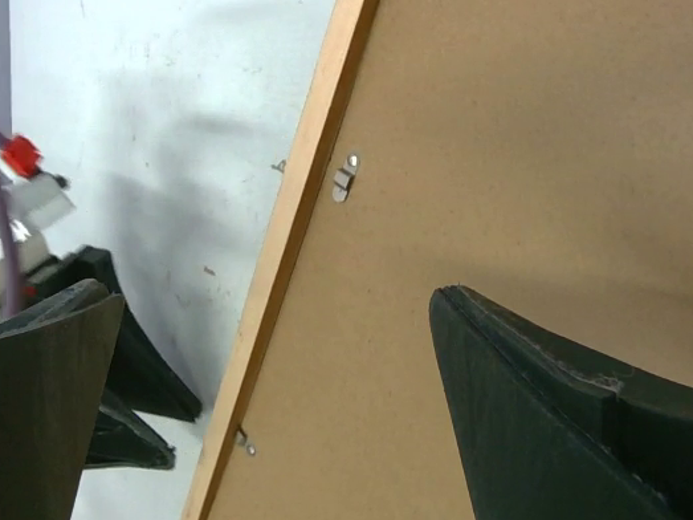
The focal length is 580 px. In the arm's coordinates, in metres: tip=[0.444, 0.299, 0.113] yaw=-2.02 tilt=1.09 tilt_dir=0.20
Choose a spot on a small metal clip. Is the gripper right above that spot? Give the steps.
Small metal clip: pixel (343, 177)
Where the gripper would land: (470, 257)
Gap right in the picture ~ -0.057 m
Gap up in the picture ~ 0.029 m
Picture right, in the arm's axes = (cos(yaw), sin(yaw)) = (cos(-2.02), sin(-2.02)) = (-0.434, -0.901)
Picture up, in the arm's axes = (-sin(yaw), cos(yaw)) = (0.901, -0.434)
Move = gap right * picture right + gap up * picture up = -0.057 * (-0.434, -0.901) + 0.029 * (0.901, -0.434) = (0.051, 0.039) m
New position = tip + move = (0.444, 0.299) + (0.051, 0.039) = (0.495, 0.338) m
Length of the move = sqrt(0.051**2 + 0.039**2) = 0.064 m
Lined up (within 0.02 m)? 0.064 >= 0.02, so no
